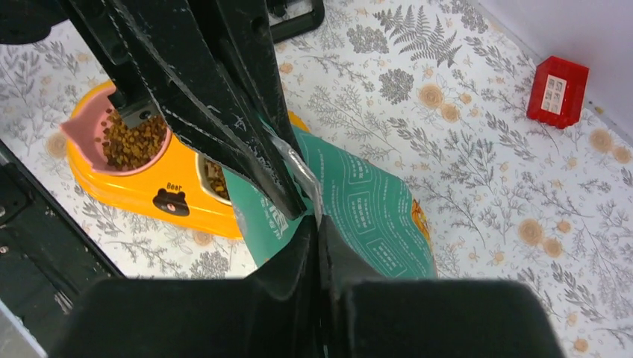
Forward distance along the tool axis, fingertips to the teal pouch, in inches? 2.5 inches
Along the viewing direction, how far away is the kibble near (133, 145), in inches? 17.8 inches
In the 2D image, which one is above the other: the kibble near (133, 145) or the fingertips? the kibble near (133, 145)
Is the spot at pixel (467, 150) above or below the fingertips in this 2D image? above
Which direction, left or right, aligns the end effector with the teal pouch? right
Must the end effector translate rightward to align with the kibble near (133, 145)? no
